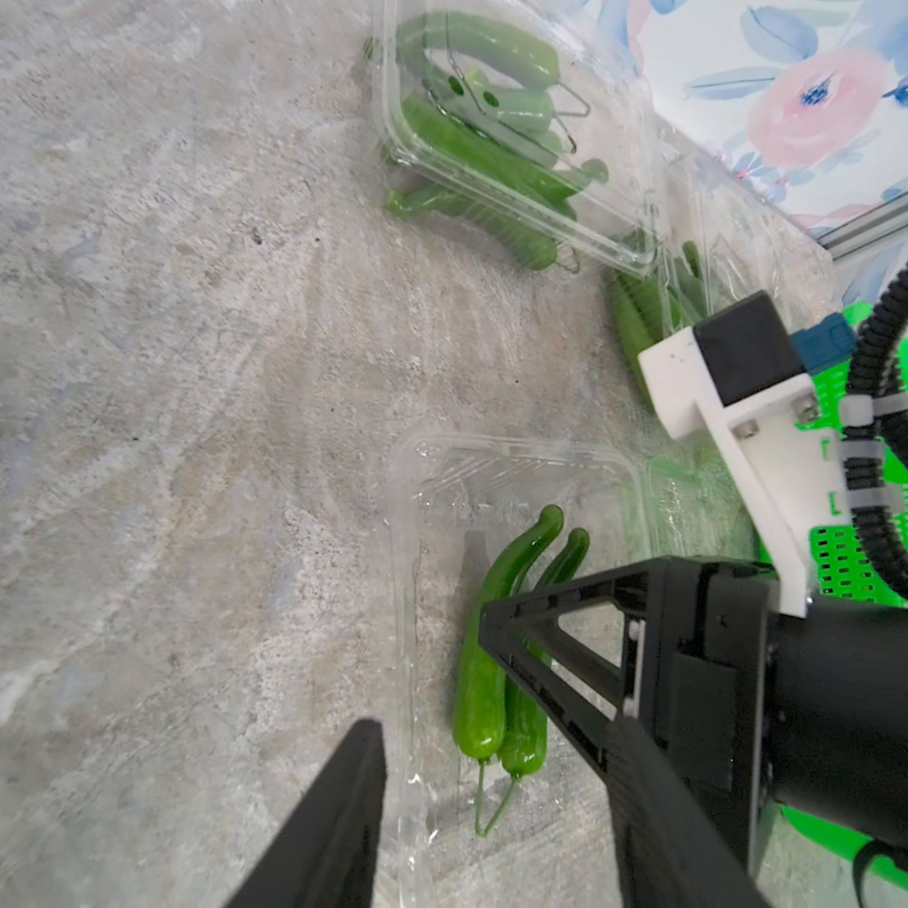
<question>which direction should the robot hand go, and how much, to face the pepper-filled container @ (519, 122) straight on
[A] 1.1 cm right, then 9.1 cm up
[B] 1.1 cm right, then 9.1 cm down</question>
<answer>[A] 1.1 cm right, then 9.1 cm up</answer>
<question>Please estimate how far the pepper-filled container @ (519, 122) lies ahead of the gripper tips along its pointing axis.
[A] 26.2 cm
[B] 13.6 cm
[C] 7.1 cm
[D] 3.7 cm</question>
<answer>[A] 26.2 cm</answer>
